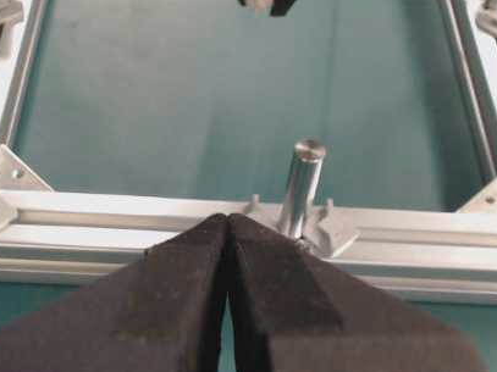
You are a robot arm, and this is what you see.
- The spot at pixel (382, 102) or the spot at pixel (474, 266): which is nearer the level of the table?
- The spot at pixel (382, 102) is lower.
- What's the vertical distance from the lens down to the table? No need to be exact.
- The camera is at 295 mm.
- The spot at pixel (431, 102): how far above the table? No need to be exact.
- It's 0 mm up.
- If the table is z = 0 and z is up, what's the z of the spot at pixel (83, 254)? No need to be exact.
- It's 21 mm up.
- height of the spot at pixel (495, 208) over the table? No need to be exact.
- Its height is 20 mm.
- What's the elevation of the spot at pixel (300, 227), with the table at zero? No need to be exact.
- It's 32 mm up.
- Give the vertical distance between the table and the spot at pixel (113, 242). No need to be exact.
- Its height is 25 mm.
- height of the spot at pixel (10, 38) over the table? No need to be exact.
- Its height is 24 mm.
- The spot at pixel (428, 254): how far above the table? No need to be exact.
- Its height is 24 mm.
